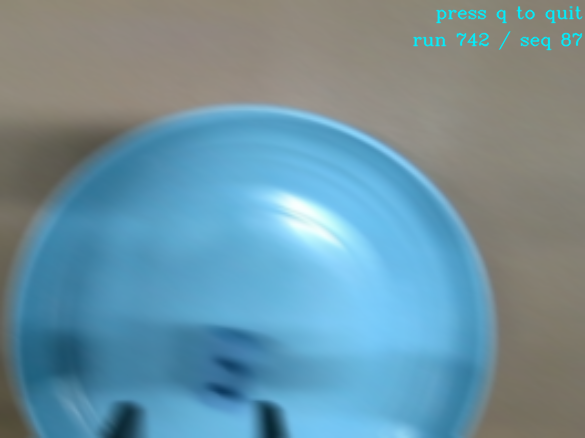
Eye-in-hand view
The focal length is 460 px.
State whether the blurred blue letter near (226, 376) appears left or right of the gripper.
Right, that's it.
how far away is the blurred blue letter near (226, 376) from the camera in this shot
The blurred blue letter near (226, 376) sits about 0.205 meters away.
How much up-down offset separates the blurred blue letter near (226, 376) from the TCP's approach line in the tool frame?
Move 0.002 meters up.
